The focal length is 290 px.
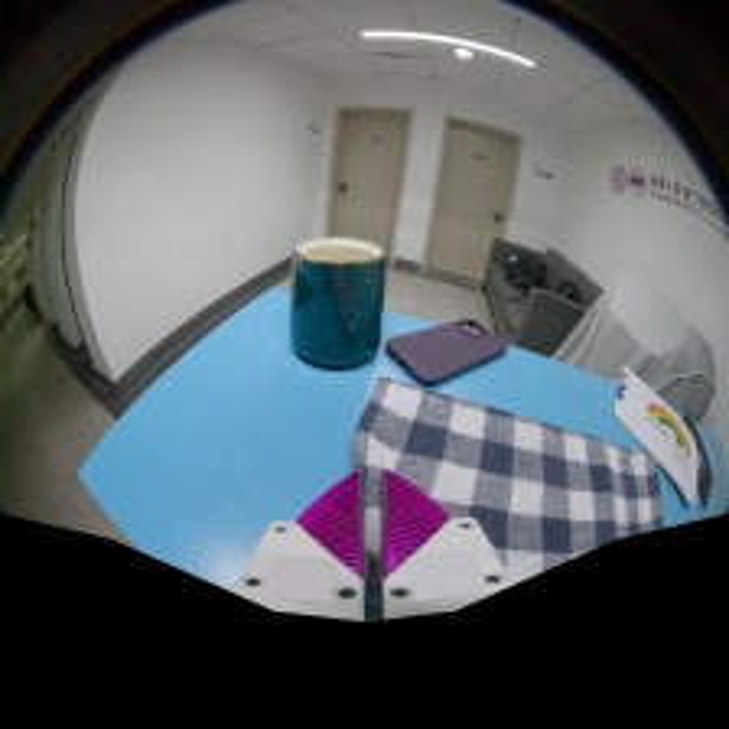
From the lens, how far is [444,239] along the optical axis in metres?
3.226

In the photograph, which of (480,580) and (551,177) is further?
(551,177)

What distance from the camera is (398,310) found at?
241.1 cm

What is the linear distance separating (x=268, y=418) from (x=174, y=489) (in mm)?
107

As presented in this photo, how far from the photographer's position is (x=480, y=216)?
2946 mm

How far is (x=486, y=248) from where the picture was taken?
313.6cm

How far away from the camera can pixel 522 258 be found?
2200 mm

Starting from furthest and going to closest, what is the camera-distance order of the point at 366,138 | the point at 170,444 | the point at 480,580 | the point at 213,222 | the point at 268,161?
the point at 366,138 → the point at 268,161 → the point at 213,222 → the point at 170,444 → the point at 480,580

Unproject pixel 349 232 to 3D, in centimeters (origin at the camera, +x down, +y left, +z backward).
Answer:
(-174.0, 20.2, -351.0)

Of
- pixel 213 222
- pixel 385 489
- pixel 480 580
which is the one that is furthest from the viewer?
pixel 213 222

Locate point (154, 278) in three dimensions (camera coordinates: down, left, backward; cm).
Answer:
(-54.4, 134.1, -137.7)

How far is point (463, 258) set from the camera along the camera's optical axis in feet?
10.784

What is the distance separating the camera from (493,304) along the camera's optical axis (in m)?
2.425

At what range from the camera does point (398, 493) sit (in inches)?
4.81

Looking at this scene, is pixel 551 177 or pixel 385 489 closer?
pixel 385 489

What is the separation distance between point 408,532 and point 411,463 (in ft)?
0.365

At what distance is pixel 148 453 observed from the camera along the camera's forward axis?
0.180 meters

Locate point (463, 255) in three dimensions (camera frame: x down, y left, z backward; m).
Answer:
(-1.363, -1.243, -3.262)

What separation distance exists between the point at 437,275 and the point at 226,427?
344.1 centimetres

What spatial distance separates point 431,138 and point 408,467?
3616 mm

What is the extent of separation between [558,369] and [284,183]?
118.62 inches

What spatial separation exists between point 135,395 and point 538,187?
14.200 feet

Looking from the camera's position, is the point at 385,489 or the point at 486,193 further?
the point at 486,193
